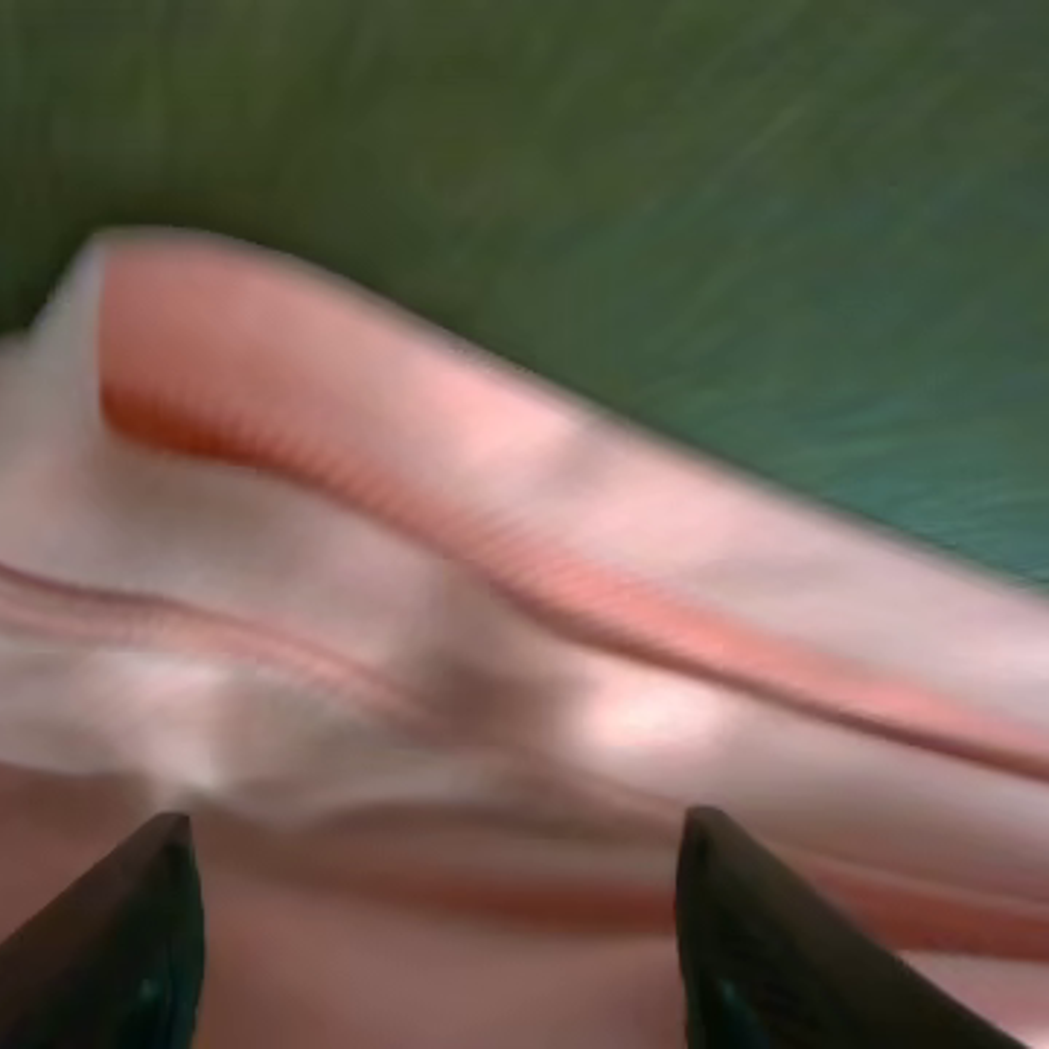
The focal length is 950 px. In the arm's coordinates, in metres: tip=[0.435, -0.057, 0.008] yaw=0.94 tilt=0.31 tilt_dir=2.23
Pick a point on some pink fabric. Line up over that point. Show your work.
Pink fabric: pixel (252, 572)
Going straight down, the gripper lands at: (433, 838)
Offset right in the image ≈ -0.018 m
Offset up in the image ≈ 0.029 m
Image right, in the arm's axes = (cos(yaw), sin(yaw)) = (cos(0.94), sin(0.94)) = (0.590, 0.808)
Image up, in the arm's axes = (-sin(yaw), cos(yaw)) = (-0.808, 0.590)
Move = offset right · image right + offset up · image up = -0.018 · (0.590, 0.808) + 0.029 · (-0.808, 0.590) = (-0.034, 0.003) m
Goal = tip + move = (0.435, -0.057) + (-0.034, 0.003) = (0.401, -0.054) m
Distance to move = √((-0.034)² + 0.003²) = 0.034 m
Lined up to begin with (within 0.02 m)? 0.034 ≥ 0.02, so no
